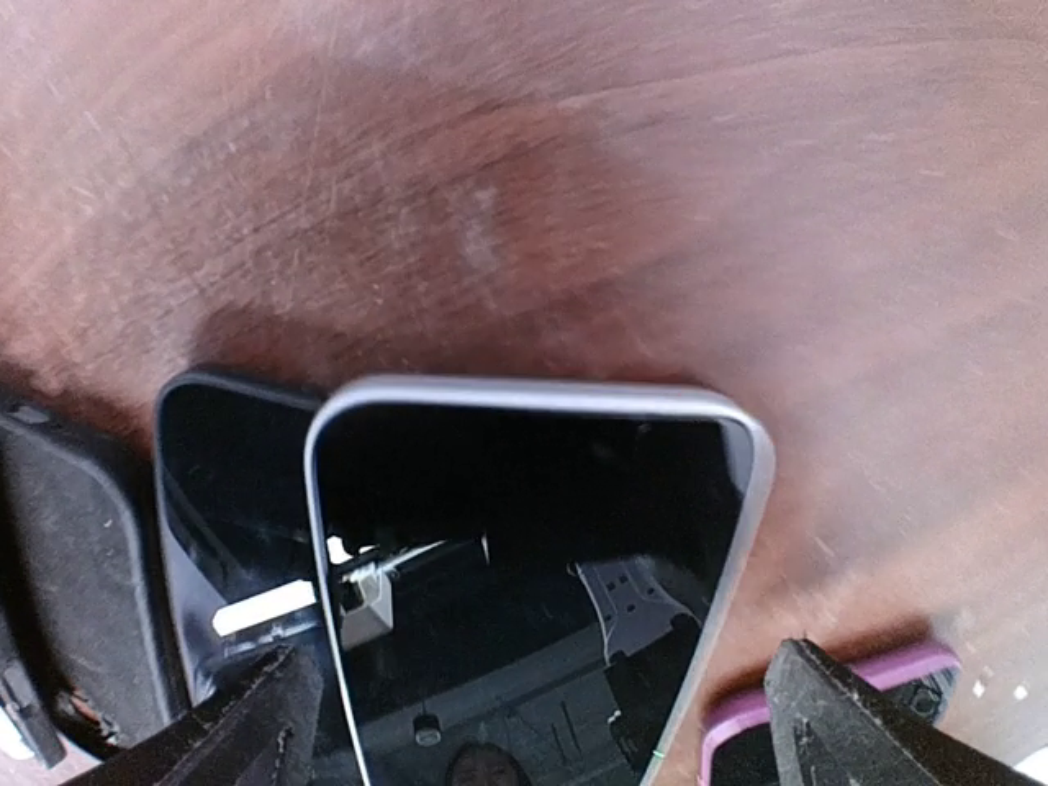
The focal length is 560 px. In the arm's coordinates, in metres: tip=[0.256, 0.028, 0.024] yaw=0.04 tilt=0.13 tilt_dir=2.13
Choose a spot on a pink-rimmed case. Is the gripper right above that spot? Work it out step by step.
Pink-rimmed case: at (750, 754)
Going straight down, the gripper lands at: (543, 652)
Gap right in the image ≈ 0.049 m
Gap up in the image ≈ -0.039 m
Image right, in the arm's axes = (cos(yaw), sin(yaw)) = (cos(0.04), sin(0.04)) = (0.999, 0.040)
Image up, in the arm's axes = (-sin(yaw), cos(yaw)) = (-0.040, 0.999)
Move = gap right * image right + gap up * image up = 0.049 * (0.999, 0.040) + (-0.039) * (-0.040, 0.999) = (0.051, -0.037) m
Target = tip + move = (0.256, 0.028) + (0.051, -0.037) = (0.307, -0.009) m
Length of the move = sqrt(0.051^2 + (-0.037)^2) = 0.063 m
Lined up (within 0.02 m)? 0.063 >= 0.02, so no
